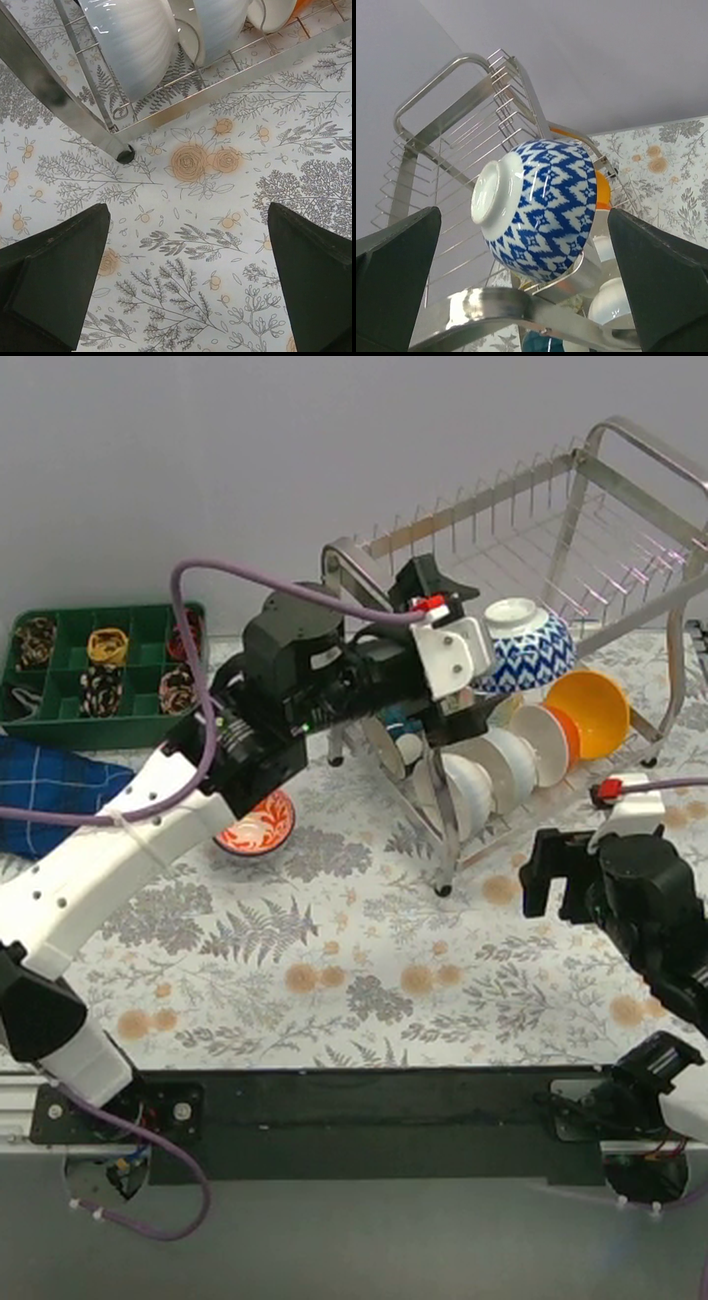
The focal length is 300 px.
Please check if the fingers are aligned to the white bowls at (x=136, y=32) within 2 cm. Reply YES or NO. NO.
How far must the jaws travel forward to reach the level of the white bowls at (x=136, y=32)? ~14.3 cm.
